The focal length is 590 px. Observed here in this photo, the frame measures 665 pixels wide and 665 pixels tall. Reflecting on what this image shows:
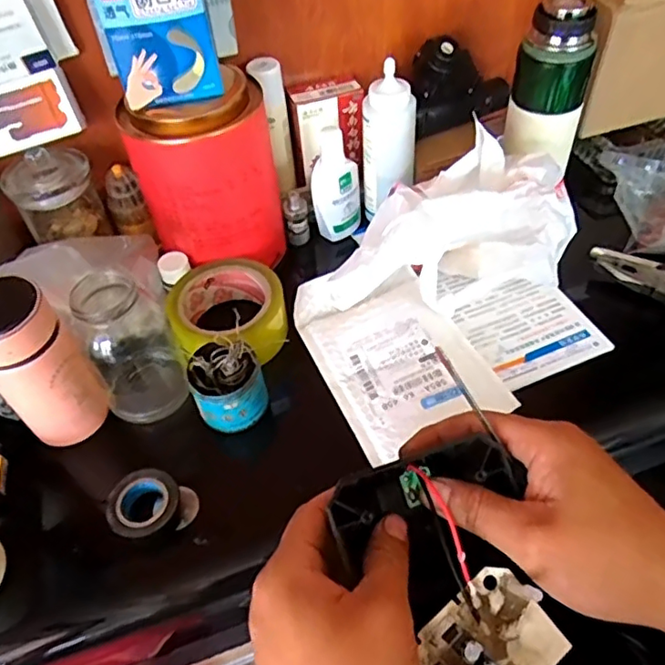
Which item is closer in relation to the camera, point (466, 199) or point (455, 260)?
point (466, 199)

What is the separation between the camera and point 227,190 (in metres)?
0.514

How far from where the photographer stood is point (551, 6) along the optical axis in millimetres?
486

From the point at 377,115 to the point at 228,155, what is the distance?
0.151 m

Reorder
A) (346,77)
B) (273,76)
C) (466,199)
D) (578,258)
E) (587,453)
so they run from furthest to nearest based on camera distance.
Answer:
(578,258), (346,77), (273,76), (466,199), (587,453)

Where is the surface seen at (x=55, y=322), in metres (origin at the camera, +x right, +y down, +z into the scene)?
(-0.204, -0.007, 0.434)

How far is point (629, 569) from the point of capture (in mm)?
251

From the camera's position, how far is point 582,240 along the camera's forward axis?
2.294 ft

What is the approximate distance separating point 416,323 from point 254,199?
0.186 m

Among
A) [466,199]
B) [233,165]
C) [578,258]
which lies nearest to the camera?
[466,199]

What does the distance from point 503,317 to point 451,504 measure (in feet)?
0.940

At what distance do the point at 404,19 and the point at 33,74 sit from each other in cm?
35.9

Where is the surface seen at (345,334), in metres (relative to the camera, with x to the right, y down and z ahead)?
(0.012, 0.002, 0.528)

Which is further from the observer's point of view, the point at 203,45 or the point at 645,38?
the point at 645,38

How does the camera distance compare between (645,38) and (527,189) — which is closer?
(527,189)

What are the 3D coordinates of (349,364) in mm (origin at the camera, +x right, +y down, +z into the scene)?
(15, 28, 509)

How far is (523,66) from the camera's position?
1.688ft

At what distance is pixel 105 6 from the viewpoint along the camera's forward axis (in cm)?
41.9

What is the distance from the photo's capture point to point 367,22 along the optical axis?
1.933 ft

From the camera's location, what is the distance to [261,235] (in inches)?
22.28

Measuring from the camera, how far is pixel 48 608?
877 mm

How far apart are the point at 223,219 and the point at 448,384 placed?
0.245 metres

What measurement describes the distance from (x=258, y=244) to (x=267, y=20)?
0.679ft
